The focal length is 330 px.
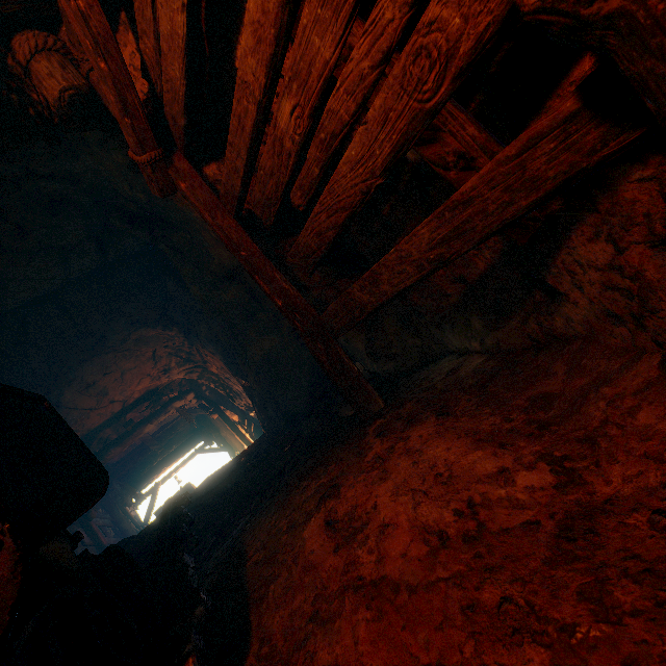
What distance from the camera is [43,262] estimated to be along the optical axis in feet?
16.9

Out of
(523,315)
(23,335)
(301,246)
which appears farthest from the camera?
(23,335)

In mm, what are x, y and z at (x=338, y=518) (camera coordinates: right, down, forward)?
(30, 986, 1768)

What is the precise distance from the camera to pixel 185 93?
2.36 metres

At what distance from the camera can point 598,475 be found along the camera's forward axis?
3.78 feet

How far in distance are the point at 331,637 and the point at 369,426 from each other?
1.39 meters

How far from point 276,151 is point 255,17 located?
0.60m

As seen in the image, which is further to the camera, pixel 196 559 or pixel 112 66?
pixel 196 559

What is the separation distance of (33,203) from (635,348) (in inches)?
246

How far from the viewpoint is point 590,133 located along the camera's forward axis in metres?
1.02

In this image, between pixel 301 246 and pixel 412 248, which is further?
pixel 301 246

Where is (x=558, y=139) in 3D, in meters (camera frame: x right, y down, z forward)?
(0.73, -0.63, 1.08)

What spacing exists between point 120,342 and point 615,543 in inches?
359

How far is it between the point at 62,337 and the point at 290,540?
7.10m

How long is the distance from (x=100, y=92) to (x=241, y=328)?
11.7 feet

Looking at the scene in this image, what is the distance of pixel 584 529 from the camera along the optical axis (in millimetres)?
1030

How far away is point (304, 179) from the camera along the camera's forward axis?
204 cm

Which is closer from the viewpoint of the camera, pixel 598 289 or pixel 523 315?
pixel 598 289

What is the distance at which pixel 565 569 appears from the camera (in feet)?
3.10

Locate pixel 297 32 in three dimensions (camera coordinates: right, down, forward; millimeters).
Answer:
(-163, -1362, 1511)

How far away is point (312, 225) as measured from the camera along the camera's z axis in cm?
222

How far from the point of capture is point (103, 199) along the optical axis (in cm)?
507

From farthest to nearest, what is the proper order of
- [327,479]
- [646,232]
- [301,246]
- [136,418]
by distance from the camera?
[136,418] > [301,246] > [327,479] > [646,232]
